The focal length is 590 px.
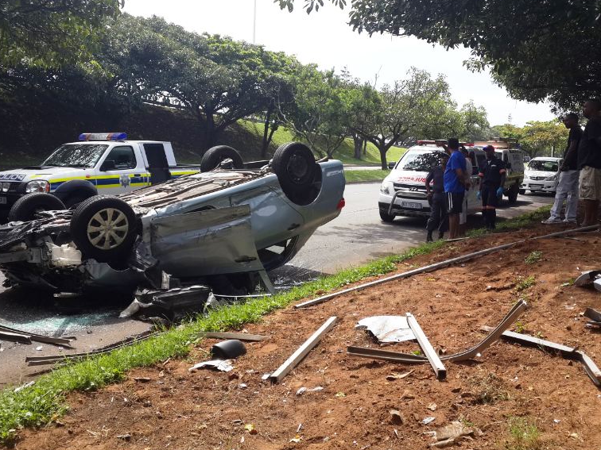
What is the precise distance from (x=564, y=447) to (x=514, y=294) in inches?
107

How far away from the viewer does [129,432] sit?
3.50 meters

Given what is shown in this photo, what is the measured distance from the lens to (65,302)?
6574 mm

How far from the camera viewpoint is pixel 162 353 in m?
4.60

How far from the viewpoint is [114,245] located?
20.1ft

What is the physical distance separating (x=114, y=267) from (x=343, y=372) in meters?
3.19

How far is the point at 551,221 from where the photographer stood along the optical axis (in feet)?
33.1

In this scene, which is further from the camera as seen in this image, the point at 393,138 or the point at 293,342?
the point at 393,138

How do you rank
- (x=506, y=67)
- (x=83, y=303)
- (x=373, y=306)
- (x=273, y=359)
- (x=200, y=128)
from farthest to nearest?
(x=200, y=128) > (x=506, y=67) > (x=83, y=303) > (x=373, y=306) > (x=273, y=359)

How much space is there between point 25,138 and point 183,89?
7647mm

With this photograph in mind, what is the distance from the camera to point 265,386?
3989mm

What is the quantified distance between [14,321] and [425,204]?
348 inches

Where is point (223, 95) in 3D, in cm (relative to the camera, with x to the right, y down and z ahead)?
(-427, -723, 3263)

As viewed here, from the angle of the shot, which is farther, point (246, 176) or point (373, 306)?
point (246, 176)

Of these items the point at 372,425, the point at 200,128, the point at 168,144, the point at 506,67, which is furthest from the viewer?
the point at 200,128

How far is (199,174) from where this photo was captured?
8.10 metres

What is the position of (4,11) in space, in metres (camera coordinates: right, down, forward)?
(-6.64, -4.80, 13.19)

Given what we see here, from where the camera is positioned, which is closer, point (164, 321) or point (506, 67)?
point (164, 321)

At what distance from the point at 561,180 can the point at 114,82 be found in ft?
76.0

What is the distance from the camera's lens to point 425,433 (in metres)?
3.13

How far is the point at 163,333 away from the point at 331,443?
8.26ft

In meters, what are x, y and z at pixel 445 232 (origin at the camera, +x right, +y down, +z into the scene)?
(2.83, 0.14, 11.38)

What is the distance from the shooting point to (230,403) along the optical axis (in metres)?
3.78
